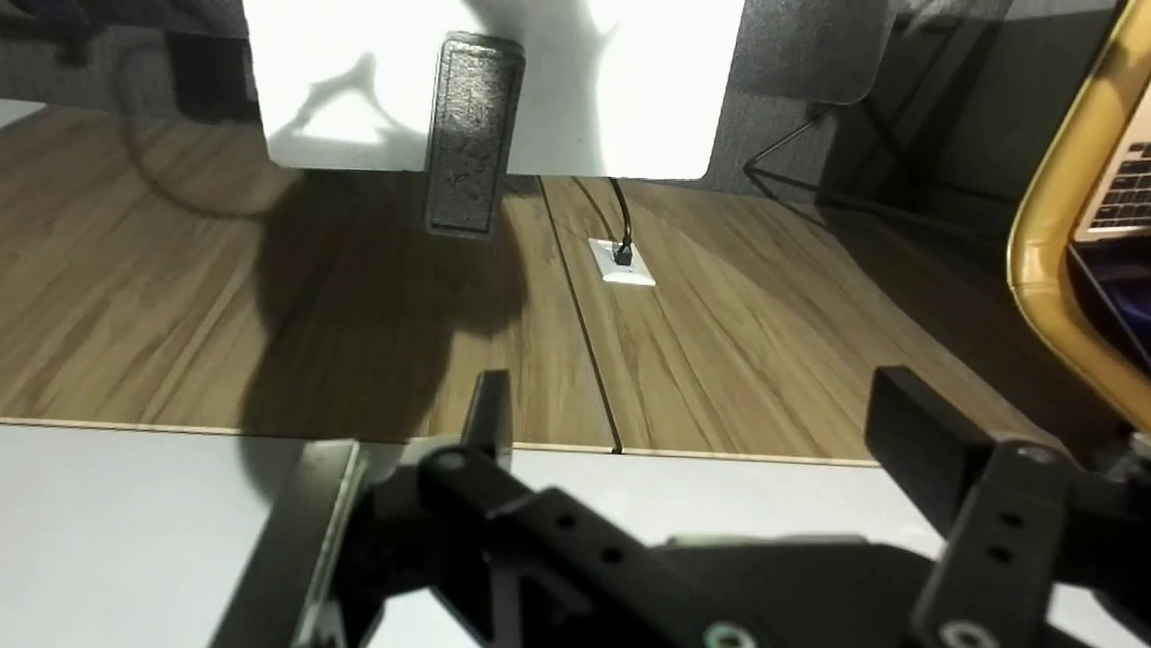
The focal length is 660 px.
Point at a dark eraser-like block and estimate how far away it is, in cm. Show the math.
Pixel: (476, 134)
Opposite edges: (454, 235), (486, 35)
Apparent span = √((486 - 454)² + (235 - 35)²) = 203 px
Physical span ≈ 12.6 cm
Distance from the camera = focal length × physical span / apparent span = 660 × 12.6 / 203 = 41.0 cm
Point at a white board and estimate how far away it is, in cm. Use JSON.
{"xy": [662, 117], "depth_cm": 44.9}
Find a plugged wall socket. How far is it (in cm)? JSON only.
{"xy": [622, 262], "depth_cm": 101.3}
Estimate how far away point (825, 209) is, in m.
1.36
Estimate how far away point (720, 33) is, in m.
0.43
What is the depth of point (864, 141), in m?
1.34
